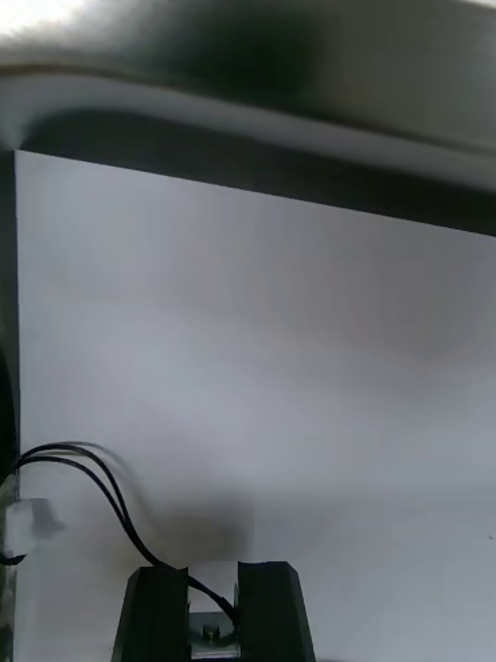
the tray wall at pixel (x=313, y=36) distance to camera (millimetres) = 42
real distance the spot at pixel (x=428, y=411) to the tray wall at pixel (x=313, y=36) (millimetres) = 70
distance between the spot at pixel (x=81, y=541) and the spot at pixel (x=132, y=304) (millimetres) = 52
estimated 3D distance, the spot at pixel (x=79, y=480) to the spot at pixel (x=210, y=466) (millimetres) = 24
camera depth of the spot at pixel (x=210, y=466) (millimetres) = 95
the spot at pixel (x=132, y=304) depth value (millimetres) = 79
